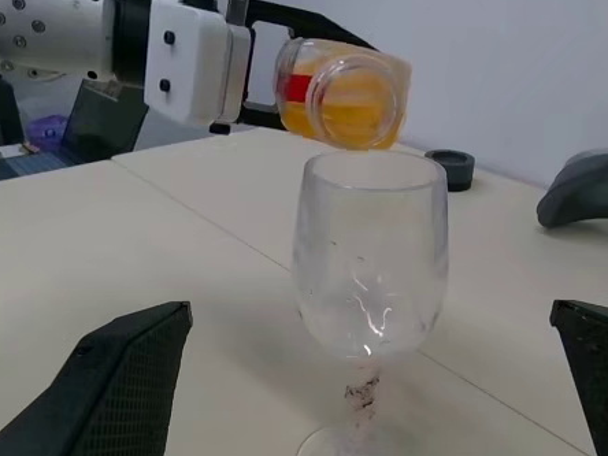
[INFO] the surface at column 464, row 385 minus the surface at column 128, row 45 depth: 2.2 inches
[INFO] the surface at column 574, row 191 depth value: 21.1 inches
[INFO] the surface at column 571, row 218 camera depth: 22.0 inches
